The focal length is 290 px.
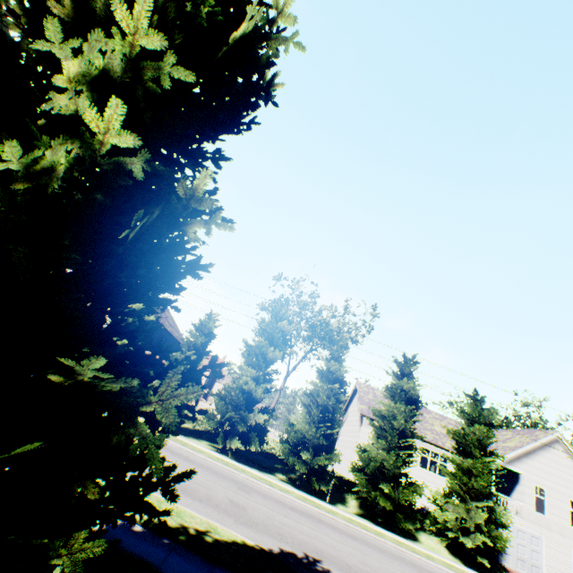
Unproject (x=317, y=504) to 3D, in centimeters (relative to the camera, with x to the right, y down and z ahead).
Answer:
(171, 1206, 1584)

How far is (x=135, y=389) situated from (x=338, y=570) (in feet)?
31.1

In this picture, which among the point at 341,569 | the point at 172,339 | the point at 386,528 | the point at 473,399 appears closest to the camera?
the point at 341,569

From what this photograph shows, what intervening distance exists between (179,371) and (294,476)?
12022mm

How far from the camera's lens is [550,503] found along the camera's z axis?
23.5 metres

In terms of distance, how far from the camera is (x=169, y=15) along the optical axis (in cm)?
307

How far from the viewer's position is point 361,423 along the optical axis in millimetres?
30359

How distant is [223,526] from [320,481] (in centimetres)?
1357

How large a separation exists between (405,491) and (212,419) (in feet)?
43.8

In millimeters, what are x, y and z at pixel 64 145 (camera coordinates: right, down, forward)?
(-1643, -1041, 2115)

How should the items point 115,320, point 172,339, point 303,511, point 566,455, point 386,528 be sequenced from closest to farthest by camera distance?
point 115,320, point 303,511, point 386,528, point 566,455, point 172,339

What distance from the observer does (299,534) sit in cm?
971

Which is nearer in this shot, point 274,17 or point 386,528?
point 274,17

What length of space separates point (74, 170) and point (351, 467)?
75.5ft

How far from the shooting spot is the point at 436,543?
18469 millimetres

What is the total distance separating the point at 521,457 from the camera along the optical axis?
81.6 feet

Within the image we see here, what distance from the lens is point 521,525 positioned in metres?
22.7

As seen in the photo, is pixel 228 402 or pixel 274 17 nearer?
pixel 274 17

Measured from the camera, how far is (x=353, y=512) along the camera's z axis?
19.2 m

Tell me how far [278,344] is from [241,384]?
415 centimetres

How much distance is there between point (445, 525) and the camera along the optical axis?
1872cm

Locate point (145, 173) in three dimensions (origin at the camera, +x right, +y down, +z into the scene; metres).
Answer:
(-1.56, -1.25, 3.17)

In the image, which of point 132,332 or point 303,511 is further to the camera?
point 303,511
